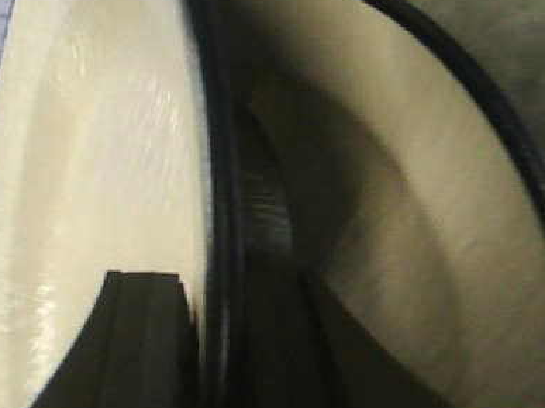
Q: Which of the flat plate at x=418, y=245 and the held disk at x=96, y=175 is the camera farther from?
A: The held disk
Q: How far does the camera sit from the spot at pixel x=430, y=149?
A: 0.154 m
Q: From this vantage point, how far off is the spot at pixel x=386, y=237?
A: 0.167 m
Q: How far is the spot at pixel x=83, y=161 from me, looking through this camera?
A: 0.235 m
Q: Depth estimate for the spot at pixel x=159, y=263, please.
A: 0.168 m
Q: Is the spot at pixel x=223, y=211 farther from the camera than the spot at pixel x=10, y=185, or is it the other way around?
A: The spot at pixel x=10, y=185
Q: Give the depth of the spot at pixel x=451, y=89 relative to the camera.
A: 0.139 m
